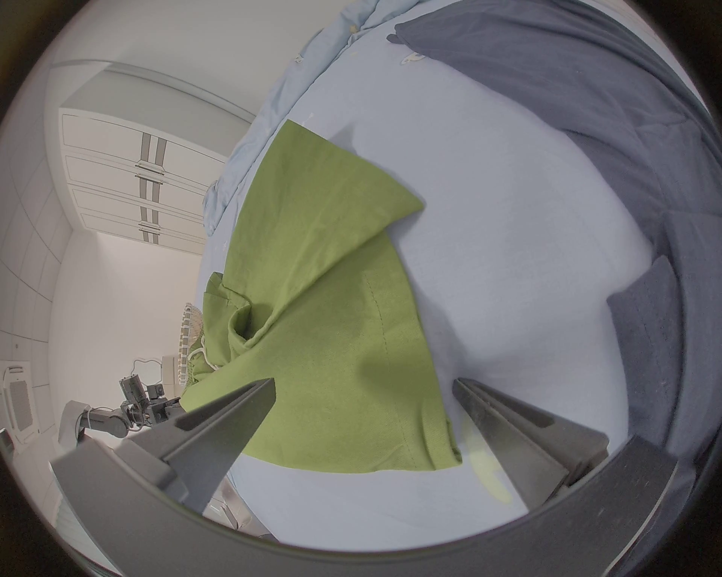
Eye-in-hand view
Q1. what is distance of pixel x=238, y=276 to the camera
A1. 9.1 in

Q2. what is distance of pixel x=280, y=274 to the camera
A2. 7.3 in

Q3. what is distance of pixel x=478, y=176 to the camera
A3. 3.4 in

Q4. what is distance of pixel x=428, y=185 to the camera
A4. 4.1 in

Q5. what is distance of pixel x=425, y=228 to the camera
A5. 4.0 in

